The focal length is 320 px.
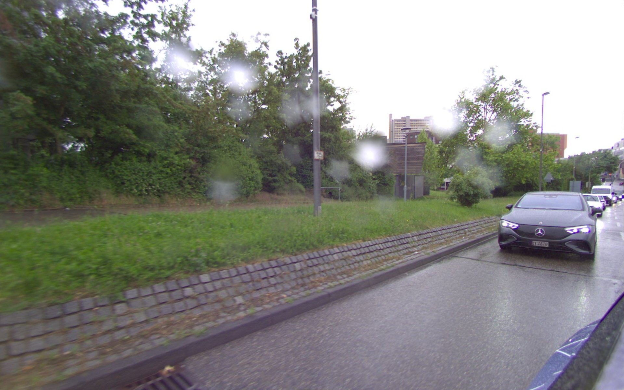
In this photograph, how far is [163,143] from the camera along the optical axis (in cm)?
1234

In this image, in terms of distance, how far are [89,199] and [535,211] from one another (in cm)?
1175

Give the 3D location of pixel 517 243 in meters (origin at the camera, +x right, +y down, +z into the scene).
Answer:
(4.98, 1.20, 7.64)

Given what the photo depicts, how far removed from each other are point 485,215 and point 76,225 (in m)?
12.7

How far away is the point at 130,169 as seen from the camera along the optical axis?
1052cm

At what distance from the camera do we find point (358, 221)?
7098 mm

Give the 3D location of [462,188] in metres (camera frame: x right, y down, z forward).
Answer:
(7.16, -0.13, 14.88)

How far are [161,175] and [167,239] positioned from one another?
315 inches

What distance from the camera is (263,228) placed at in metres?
5.40

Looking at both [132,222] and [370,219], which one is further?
[370,219]

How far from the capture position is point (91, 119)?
441 inches

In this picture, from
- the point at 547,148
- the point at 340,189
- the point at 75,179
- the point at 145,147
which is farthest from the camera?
the point at 547,148

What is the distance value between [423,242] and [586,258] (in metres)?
3.45

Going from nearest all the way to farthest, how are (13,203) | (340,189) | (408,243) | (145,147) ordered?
(408,243), (13,203), (145,147), (340,189)

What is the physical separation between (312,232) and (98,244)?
3151mm

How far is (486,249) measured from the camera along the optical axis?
26.6ft

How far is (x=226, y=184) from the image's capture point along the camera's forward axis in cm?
1351

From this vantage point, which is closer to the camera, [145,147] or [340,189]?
[145,147]

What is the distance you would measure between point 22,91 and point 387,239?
32.4 feet

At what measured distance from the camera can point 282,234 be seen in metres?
5.26

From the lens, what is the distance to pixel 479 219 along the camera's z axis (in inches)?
461

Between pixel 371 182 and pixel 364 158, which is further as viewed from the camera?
pixel 364 158

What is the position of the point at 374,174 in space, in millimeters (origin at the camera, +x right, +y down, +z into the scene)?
(5830, -1405, 28011)
